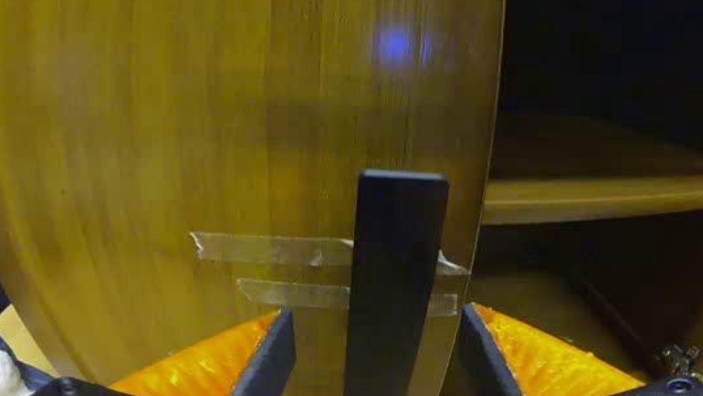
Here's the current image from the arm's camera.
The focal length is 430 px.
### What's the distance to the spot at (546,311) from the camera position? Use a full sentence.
Along the camera's viewing axis, the spot at (546,311) is 18.4 inches out.

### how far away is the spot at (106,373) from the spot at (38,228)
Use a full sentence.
The actual distance between the spot at (38,228) and the spot at (106,373) is close to 5.0 inches.

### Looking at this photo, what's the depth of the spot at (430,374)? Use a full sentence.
The camera sees the spot at (430,374) at a depth of 8.3 inches.

